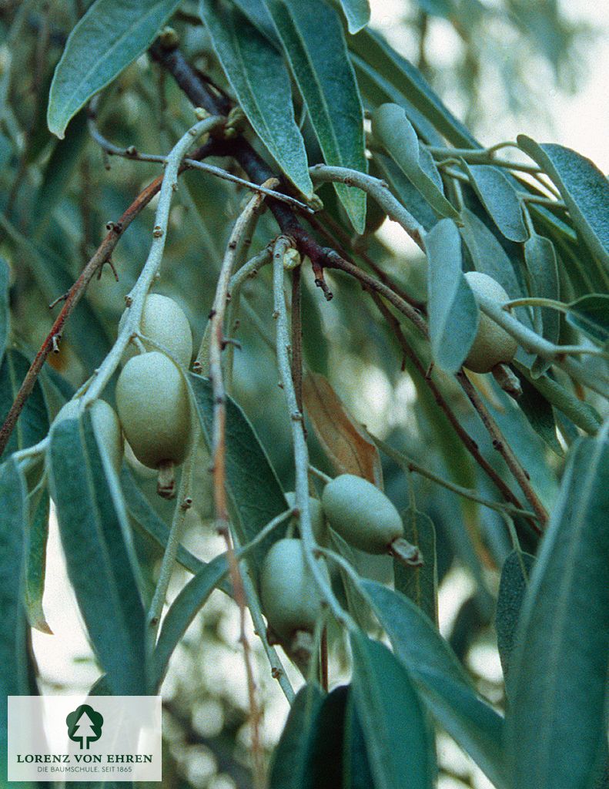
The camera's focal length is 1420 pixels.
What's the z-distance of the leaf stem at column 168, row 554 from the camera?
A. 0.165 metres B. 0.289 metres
A. 0.165 metres
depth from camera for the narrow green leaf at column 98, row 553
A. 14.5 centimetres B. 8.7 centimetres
A. 14.5 centimetres
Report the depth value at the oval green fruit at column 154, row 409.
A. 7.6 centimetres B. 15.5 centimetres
B. 15.5 centimetres
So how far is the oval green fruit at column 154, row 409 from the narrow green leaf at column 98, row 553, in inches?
0.7 inches
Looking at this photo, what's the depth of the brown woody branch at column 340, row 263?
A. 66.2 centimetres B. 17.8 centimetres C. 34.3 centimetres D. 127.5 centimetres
B. 17.8 centimetres
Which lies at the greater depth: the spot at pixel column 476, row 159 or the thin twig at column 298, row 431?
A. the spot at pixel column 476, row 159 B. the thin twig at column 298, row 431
A. the spot at pixel column 476, row 159
